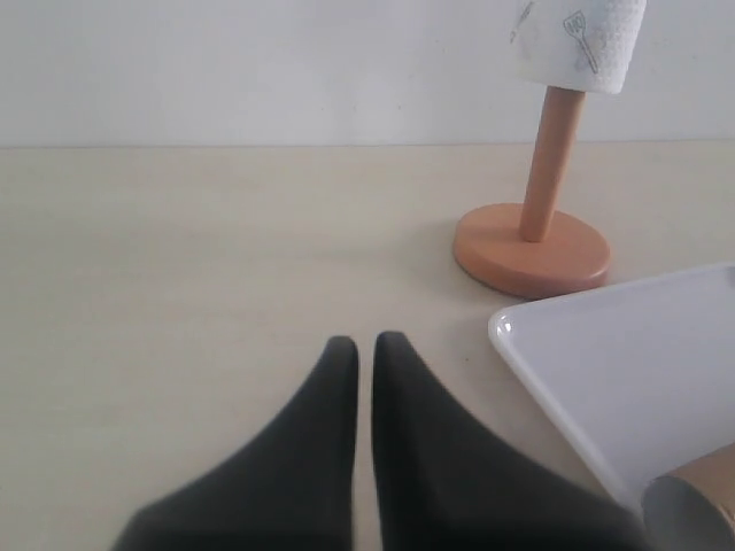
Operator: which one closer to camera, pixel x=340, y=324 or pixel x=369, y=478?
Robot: pixel x=369, y=478
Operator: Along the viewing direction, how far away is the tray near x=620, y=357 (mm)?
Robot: about 383 mm
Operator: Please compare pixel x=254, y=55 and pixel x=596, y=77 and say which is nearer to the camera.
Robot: pixel x=596, y=77
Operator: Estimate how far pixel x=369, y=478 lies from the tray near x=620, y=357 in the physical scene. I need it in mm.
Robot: about 195 mm
